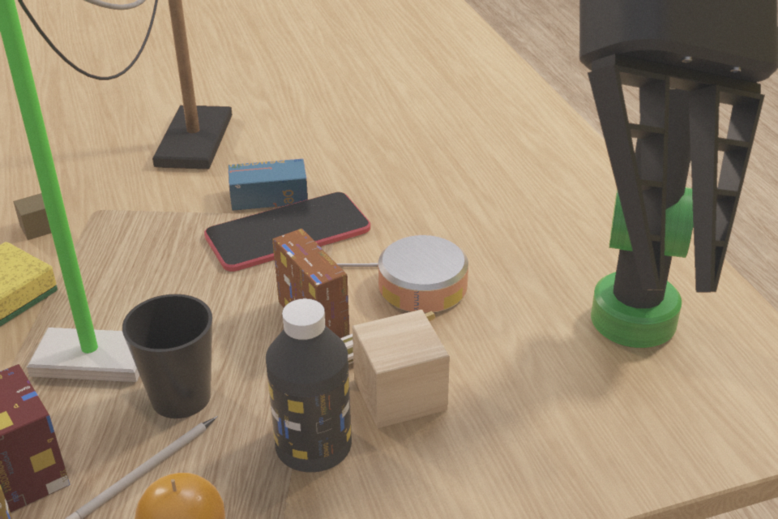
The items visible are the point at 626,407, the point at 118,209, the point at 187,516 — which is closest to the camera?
the point at 187,516

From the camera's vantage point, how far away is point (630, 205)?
19.12 inches

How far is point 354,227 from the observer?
1032 millimetres

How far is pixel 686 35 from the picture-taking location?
47.2 cm

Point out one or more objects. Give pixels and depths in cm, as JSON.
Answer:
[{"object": "phone", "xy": [260, 228], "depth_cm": 103.2}, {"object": "block", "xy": [32, 216], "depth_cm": 102.3}]

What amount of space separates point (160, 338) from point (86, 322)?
6.8cm

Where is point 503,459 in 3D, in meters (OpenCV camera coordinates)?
(0.090, 0.157, 0.792)

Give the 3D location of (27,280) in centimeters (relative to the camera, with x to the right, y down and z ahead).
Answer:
(-33.4, 1.9, 93.2)

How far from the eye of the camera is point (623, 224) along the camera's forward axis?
83.1 cm

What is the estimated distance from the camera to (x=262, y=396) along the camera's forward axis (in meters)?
0.849

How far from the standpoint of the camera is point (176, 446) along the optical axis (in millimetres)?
795

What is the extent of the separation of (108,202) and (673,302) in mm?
599

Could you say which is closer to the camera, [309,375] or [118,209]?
[309,375]

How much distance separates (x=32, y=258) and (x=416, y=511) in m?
0.456

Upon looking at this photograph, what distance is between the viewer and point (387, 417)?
0.815m

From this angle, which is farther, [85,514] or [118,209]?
[118,209]

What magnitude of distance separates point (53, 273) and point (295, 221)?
24.4 cm

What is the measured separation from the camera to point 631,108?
260.1cm
